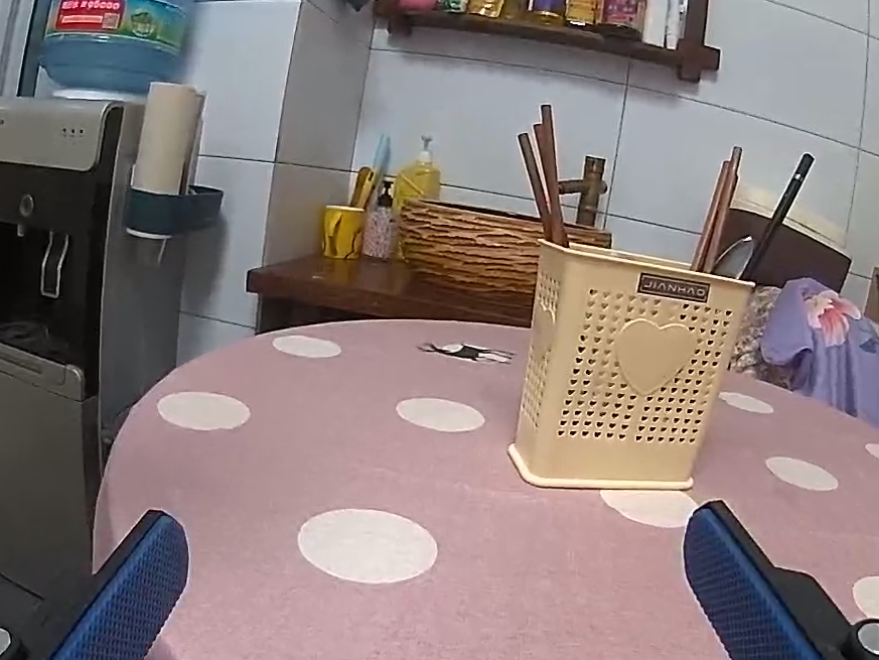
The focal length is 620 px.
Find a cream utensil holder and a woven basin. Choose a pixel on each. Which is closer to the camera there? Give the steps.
Cream utensil holder: at (633, 338), depth: about 37.4 cm
Woven basin: at (465, 247), depth: about 96.4 cm
Comparison: 37.4 < 96.4
Answer: cream utensil holder
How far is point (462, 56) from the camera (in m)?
1.30
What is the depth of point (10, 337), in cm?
88.4
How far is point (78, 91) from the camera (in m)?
0.83
